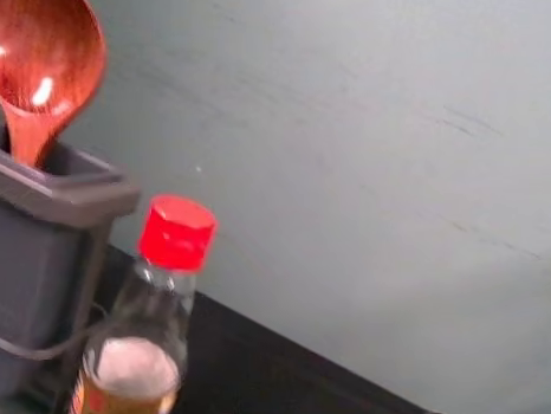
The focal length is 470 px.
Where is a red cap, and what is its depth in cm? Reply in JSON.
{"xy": [181, 227], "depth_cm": 19.1}
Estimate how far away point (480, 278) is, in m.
0.71
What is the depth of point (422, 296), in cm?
74.3
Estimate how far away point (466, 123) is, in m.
0.66
